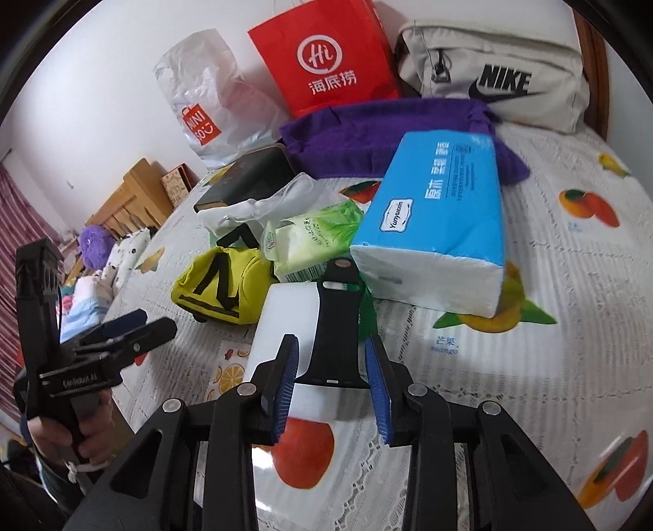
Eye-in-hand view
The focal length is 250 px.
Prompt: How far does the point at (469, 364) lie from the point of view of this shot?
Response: approx. 127 mm

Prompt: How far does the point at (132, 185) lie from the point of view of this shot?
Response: approx. 741 mm

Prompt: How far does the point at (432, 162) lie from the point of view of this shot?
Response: approx. 159 mm

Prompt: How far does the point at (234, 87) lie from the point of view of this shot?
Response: approx. 371 mm

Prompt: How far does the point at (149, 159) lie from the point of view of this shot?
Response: approx. 764 mm

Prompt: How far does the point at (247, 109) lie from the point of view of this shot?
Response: approx. 409 mm

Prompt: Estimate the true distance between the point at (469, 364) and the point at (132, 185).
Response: approx. 1176 mm

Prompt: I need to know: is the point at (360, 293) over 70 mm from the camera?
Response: yes

